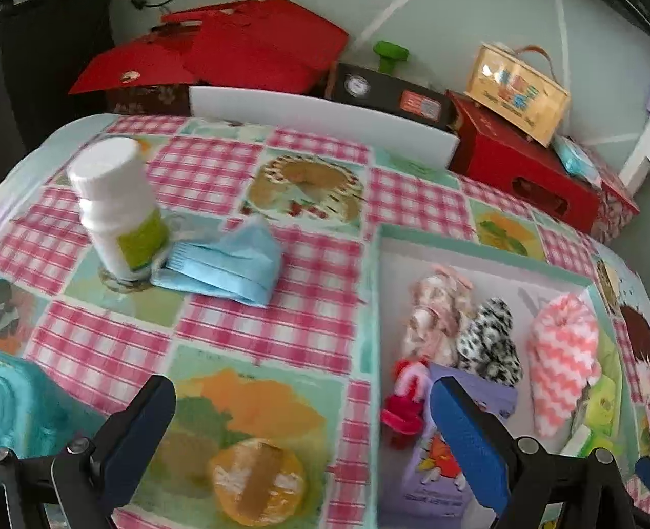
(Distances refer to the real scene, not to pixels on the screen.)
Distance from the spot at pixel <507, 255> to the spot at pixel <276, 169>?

25.0cm.

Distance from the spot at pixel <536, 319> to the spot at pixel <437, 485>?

18.9cm.

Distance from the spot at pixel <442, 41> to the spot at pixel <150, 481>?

82.3cm.

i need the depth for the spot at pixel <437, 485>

13.7cm.

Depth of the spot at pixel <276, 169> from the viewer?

32.7cm.

